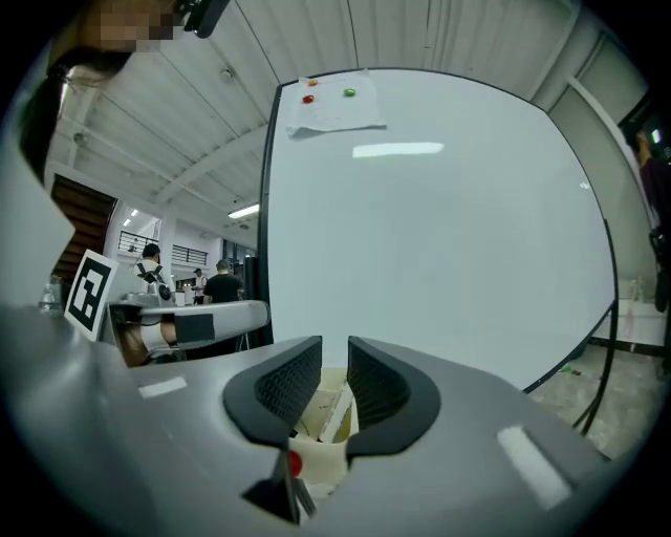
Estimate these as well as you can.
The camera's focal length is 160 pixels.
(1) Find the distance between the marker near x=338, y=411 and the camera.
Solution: 12.6 cm
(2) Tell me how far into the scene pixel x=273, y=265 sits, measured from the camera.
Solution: 22.8 cm
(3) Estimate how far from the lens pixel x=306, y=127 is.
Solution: 23.8 cm
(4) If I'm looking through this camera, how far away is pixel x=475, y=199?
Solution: 19.3 cm
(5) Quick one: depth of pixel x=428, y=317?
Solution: 18.5 cm
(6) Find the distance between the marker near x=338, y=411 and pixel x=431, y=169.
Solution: 34.5 cm
